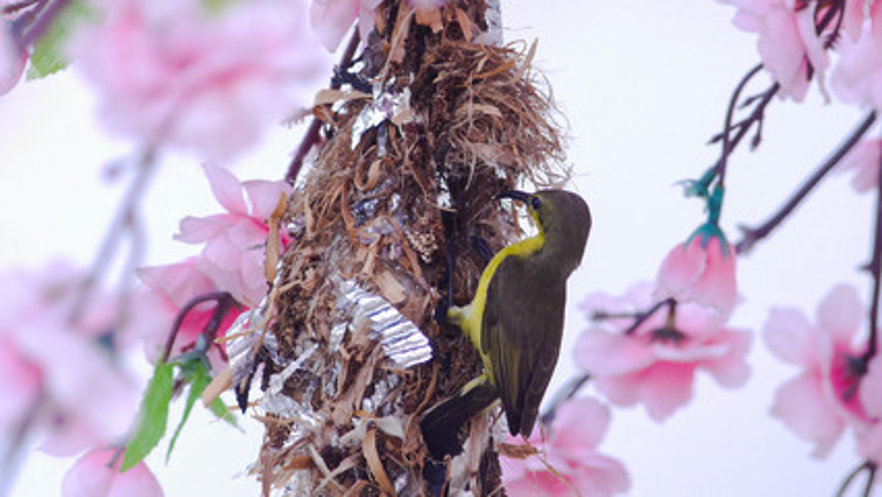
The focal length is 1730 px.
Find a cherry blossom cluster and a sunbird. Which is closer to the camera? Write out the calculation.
Cherry blossom cluster: at (868, 384), depth ~ 70.1 cm
Sunbird: at (516, 319), depth ~ 55.8 cm
Comparison: 55.8 < 70.1
Closer: sunbird
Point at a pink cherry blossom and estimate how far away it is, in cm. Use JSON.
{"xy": [191, 56], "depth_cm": 49.5}
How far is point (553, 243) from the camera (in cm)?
57.6
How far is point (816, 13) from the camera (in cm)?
62.8
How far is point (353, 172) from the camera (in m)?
0.579
